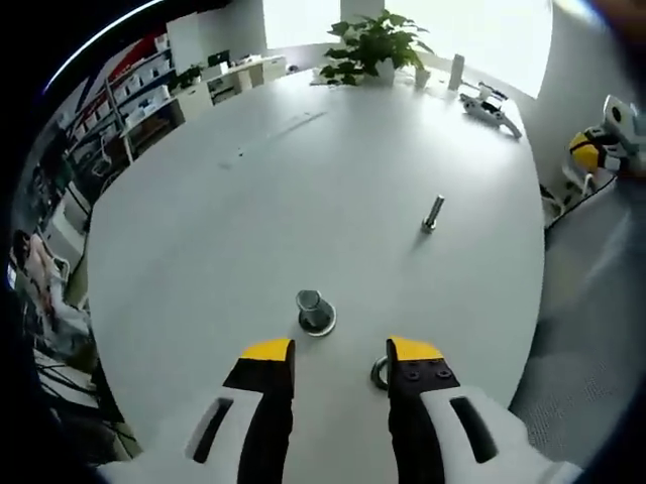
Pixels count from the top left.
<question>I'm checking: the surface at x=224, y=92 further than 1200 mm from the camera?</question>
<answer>Yes.</answer>
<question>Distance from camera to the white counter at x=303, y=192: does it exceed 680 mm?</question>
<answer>No.</answer>
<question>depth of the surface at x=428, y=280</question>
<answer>226 mm.</answer>
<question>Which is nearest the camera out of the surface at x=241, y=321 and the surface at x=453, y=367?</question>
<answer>The surface at x=453, y=367.</answer>
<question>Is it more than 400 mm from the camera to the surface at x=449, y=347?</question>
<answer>No.</answer>
